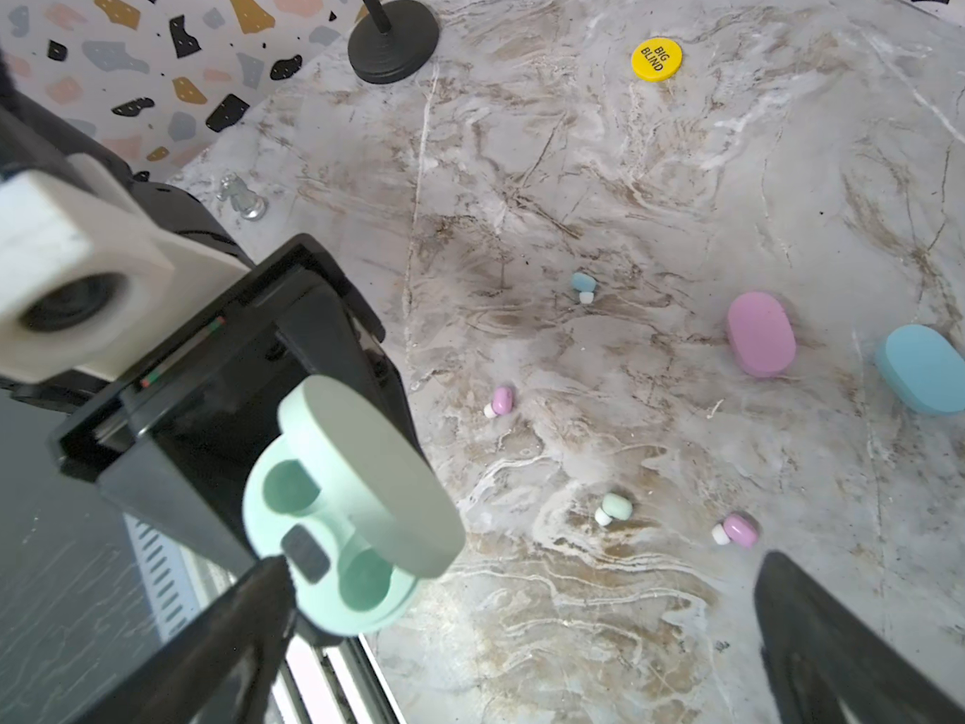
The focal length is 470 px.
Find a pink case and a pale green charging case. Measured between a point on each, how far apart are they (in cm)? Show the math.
Pink case: at (762, 341), depth ≈ 34.8 cm
Pale green charging case: at (339, 477), depth ≈ 10.9 cm
Offset across the image ≈ 21.8 cm
Depth offset = 34.8 - 10.9 = 23.9 cm
Straight-line distance = √(offset across the image² + depth offset²) = √(21.8² + 23.9²) = 32.3 cm
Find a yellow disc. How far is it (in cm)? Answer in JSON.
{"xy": [659, 53], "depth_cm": 48.7}
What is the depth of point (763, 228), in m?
0.403
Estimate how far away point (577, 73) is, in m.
0.507
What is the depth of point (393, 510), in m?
0.110
